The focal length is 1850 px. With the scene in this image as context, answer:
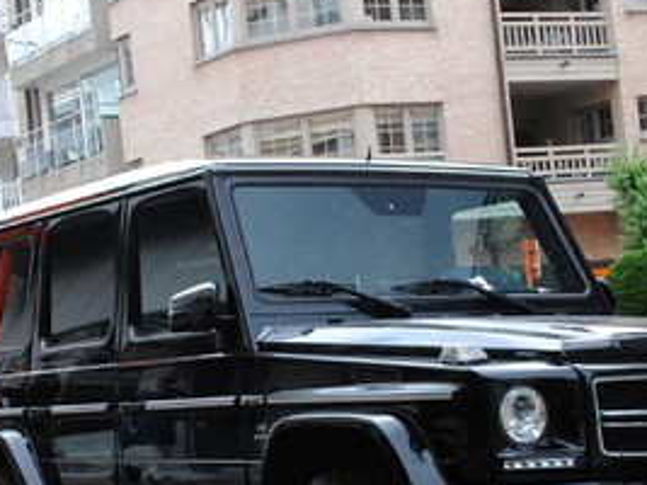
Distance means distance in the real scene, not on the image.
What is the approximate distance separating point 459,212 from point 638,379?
1.85m

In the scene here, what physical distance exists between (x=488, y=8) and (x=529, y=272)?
3303 centimetres

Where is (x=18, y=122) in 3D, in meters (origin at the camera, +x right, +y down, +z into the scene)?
(-8.95, -3.53, 53.86)

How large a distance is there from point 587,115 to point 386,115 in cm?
672

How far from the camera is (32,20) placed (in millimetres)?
50733

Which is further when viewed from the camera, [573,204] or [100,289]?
[573,204]

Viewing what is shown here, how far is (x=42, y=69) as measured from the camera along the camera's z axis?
4974 cm

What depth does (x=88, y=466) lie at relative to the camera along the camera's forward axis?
8.55 meters

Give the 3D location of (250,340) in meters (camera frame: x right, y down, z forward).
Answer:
(-0.29, 0.39, 7.36)

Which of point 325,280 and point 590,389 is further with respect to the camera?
point 325,280

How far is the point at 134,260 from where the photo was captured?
842 centimetres

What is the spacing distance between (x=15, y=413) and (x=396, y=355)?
10.2ft

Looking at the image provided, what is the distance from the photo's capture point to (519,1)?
44.1 m

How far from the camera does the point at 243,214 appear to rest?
784 cm

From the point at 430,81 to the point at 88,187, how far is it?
30.9m

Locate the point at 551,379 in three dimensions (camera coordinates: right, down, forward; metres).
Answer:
(0.78, 0.47, 6.40)

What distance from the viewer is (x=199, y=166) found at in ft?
26.3

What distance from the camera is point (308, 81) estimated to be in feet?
126

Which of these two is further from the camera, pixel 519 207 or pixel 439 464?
pixel 519 207

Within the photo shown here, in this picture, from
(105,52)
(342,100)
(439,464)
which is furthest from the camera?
(105,52)

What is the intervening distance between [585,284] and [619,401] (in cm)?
199

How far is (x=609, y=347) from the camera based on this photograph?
660 cm

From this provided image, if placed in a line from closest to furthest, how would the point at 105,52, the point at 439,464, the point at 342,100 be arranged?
the point at 439,464, the point at 342,100, the point at 105,52
